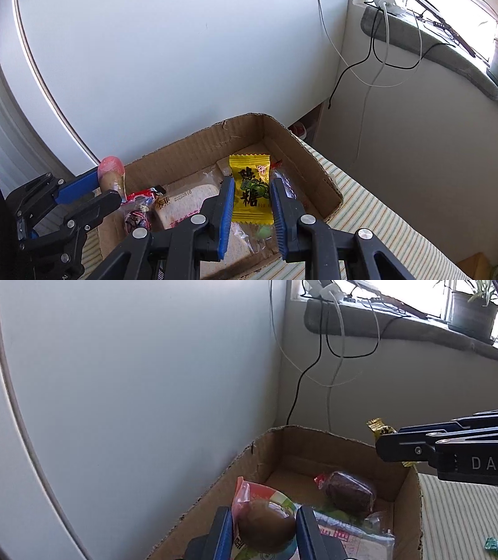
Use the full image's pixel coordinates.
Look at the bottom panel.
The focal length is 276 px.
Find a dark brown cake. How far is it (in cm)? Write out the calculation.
Location: (348, 493)
Edges: (337, 509), (352, 474)
Size in pixels = √((352 − 337)² + (509 − 474)²) = 38 px
True size ≈ 3.9 cm
Depth = focal length × true size / size in pixels = 276 × 3.9 / 38 = 28.3 cm
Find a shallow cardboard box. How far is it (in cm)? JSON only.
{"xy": [411, 527], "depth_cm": 21.0}
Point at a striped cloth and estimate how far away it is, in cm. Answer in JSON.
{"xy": [471, 540], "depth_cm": 24.3}
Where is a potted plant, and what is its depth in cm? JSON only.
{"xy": [474, 312], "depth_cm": 48.8}
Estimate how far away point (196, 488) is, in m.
0.29
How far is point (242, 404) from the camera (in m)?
0.41
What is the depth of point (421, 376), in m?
0.57
